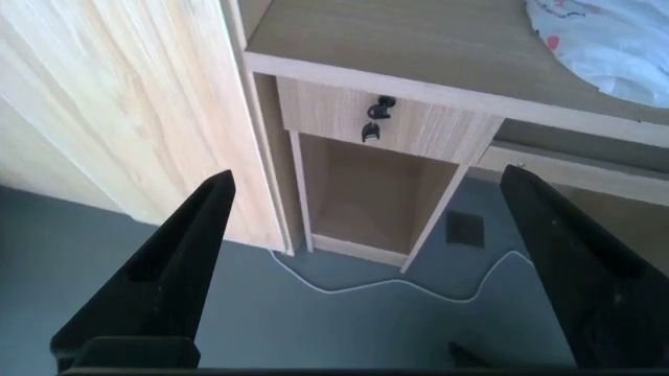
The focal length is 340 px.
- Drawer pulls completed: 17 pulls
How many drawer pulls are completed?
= 17 pulls
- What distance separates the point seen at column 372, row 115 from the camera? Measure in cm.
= 42.4
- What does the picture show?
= A gripper's dark jaws are seen in front of a wooden desk with a drawer and an open compartment.
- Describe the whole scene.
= Two dark gripper fingers frame a light wooden desk with a drawer front and an open space beneath it. A pale wooden panel stands to the left, and a crumpled plastic item lies on the desktop at the upper right. A thin cable runs across the grey floor below.
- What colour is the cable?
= The cable is white.
